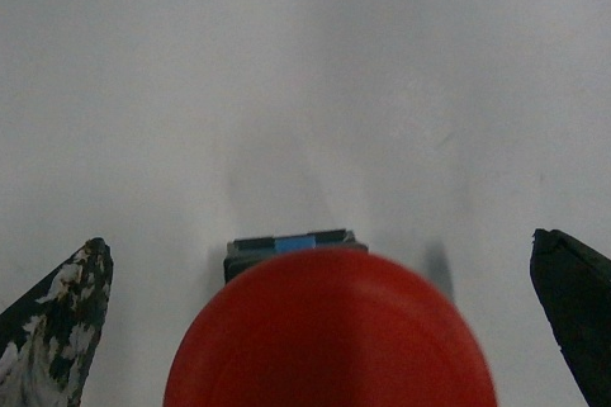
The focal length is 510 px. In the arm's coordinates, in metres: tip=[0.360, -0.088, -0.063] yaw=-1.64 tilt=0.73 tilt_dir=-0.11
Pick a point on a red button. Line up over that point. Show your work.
Red button: pixel (330, 345)
Where the gripper would land: (326, 252)
Gap right in the picture ≈ -0.003 m
Gap up in the picture ≈ -0.012 m
Picture right, in the arm's axes = (cos(yaw), sin(yaw)) = (cos(-1.64), sin(-1.64)) = (-0.069, -0.998)
Picture up, in the arm's axes = (-sin(yaw), cos(yaw)) = (0.998, -0.069)
Move = gap right × picture right + gap up × picture up = -0.003 × (-0.069, -0.998) + (-0.012) × (0.998, -0.069) = (-0.012, 0.004) m
New position = tip + move = (0.360, -0.088) + (-0.012, 0.004) = (0.348, -0.084) m
Distance to move = √((-0.012)² + 0.004²) = 0.013 m
Lined up to begin with (within 0.02 m)? 0.013 < 0.02, so yes
